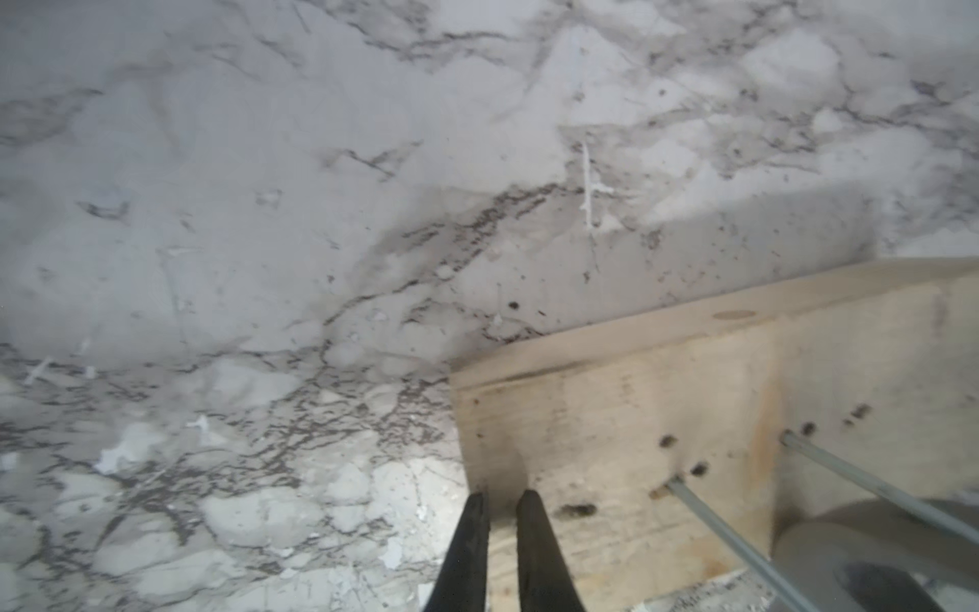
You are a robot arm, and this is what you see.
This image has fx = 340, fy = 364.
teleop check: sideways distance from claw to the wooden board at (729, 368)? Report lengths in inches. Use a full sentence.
The horizontal offset in the image from the tool tip to the wooden board at (729, 368) is 2.7 in to the right.
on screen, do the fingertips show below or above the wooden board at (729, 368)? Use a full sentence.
The fingertips appear below the wooden board at (729, 368) in the picture.
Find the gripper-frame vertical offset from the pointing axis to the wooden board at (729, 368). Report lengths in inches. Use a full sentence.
The up/down offset of the wooden board at (729, 368) from the tool axis, in the tool frame, is 1.1 in up.
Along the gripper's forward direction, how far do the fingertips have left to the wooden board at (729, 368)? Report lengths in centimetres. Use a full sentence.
The approach-axis offset between the TCP and the wooden board at (729, 368) is 2.1 cm.
